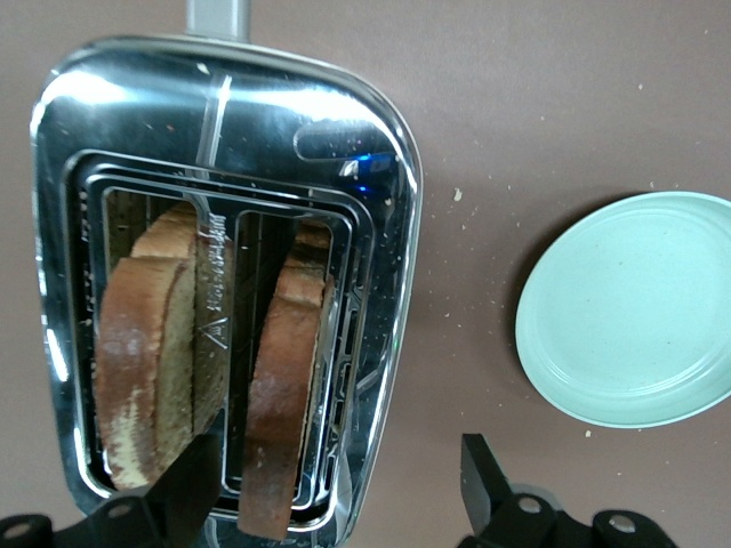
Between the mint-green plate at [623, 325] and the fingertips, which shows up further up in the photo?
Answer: the mint-green plate at [623, 325]
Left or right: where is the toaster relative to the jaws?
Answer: left
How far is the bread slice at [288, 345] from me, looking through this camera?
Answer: approximately 15.0 centimetres
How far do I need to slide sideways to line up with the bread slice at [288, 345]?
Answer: left 1.7 centimetres
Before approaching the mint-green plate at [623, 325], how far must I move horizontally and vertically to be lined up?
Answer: right 21.7 centimetres, then up 0.7 centimetres
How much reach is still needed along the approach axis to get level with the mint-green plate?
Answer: approximately 19.6 centimetres
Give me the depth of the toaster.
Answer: approximately 15.5 centimetres
